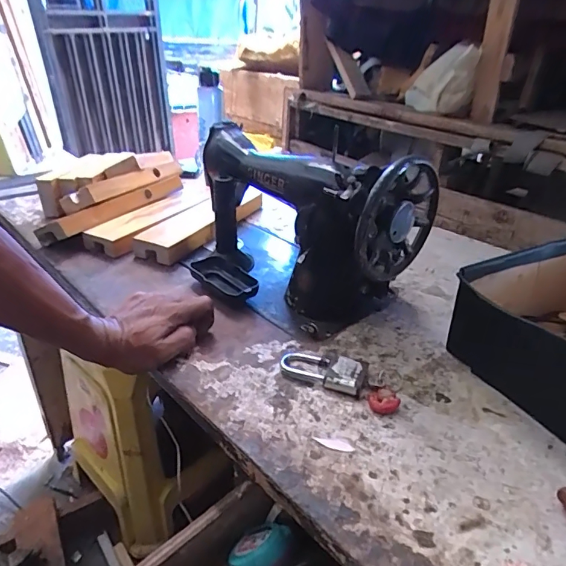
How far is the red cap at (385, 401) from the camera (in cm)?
43.8
